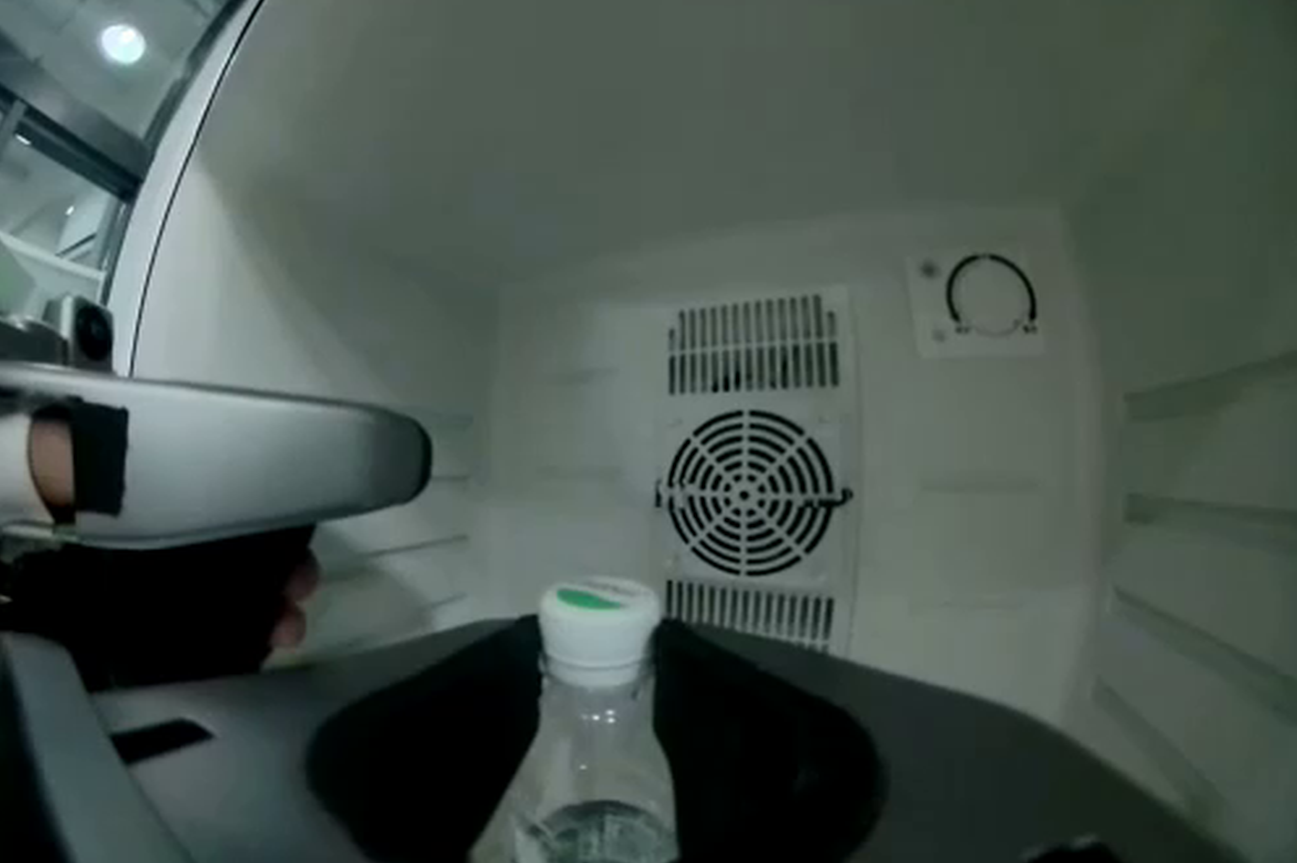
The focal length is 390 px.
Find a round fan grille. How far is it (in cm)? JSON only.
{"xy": [751, 495], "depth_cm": 17.7}
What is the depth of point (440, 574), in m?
0.232
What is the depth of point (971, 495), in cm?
13.5
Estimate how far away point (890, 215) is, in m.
0.156
